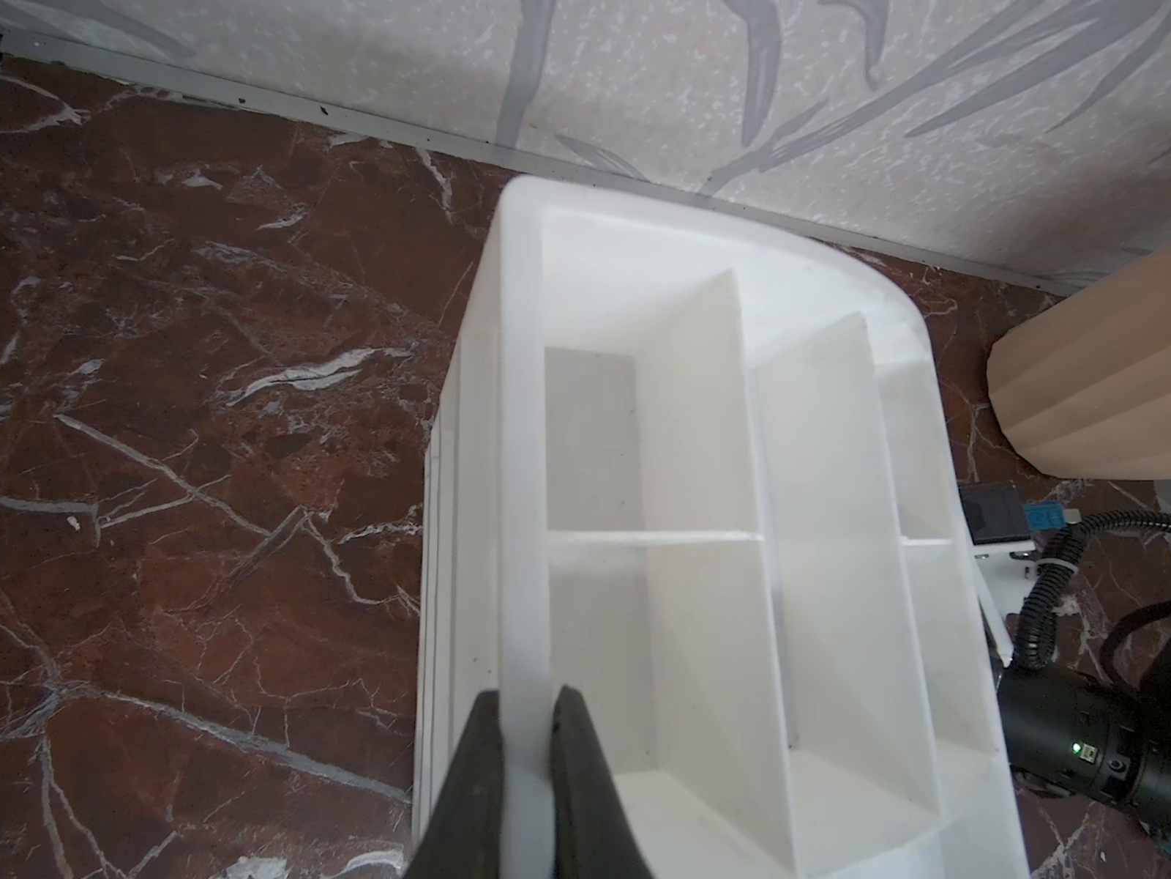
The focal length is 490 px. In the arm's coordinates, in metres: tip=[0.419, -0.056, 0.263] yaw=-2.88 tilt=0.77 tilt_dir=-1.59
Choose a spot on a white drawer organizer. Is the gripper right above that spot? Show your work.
White drawer organizer: pixel (701, 547)
Going straight down, the gripper lands at: (530, 715)
Error right in the image ≈ 0.054 m
Error up in the image ≈ 0.031 m
Image right, in the arm's axes = (cos(yaw), sin(yaw)) = (cos(-2.88), sin(-2.88)) = (-0.966, -0.259)
Image up, in the arm's axes = (-sin(yaw), cos(yaw)) = (0.259, -0.966)
Move = error right × image right + error up × image up = 0.054 × (-0.966, -0.259) + 0.031 × (0.259, -0.966) = (-0.044, -0.044) m
Goal = tip + move = (0.419, -0.056) + (-0.044, -0.044) = (0.375, -0.100) m
Distance to move = √((-0.044)² + (-0.044)²) = 0.062 m
Lined up (within 0.02 m)? 0.062 ≥ 0.02, so no
